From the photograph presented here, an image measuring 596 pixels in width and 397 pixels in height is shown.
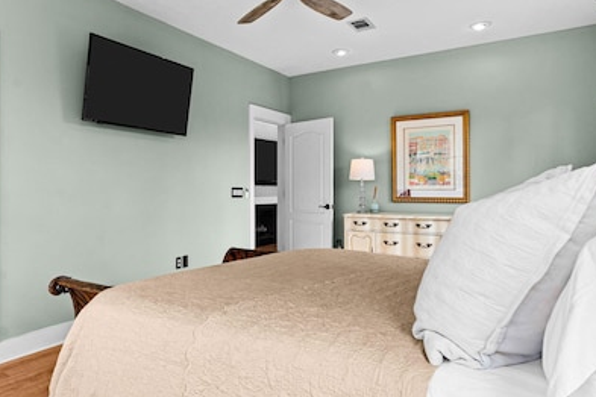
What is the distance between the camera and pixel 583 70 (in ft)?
14.9

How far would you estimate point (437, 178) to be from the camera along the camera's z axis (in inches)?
203

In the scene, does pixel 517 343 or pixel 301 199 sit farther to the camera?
pixel 301 199

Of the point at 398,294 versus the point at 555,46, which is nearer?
the point at 398,294

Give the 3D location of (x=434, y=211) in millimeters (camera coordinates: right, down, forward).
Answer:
(1444, 136, 5187)

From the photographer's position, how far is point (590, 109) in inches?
178

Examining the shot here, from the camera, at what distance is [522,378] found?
1080 millimetres

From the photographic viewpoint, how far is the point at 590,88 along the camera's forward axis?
14.8 ft

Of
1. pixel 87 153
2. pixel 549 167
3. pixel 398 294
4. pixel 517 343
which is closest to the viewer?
pixel 517 343

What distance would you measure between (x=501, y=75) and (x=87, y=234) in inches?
164

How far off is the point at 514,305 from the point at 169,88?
3.43 m

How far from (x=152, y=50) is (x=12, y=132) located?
4.92ft

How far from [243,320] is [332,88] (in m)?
4.69

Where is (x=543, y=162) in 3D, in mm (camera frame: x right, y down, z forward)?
(2346, -348, 4753)

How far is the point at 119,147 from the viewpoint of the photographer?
11.9ft

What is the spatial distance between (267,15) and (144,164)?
64.9 inches

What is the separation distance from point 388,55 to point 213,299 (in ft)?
14.0

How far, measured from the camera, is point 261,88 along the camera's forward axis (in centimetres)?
549

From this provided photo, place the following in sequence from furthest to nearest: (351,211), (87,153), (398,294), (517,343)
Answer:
(351,211)
(87,153)
(398,294)
(517,343)

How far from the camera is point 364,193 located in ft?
18.1

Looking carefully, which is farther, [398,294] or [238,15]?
[238,15]

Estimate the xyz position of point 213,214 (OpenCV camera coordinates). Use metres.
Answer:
(-0.88, 0.16, 4.71)

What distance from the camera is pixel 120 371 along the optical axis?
1503 mm
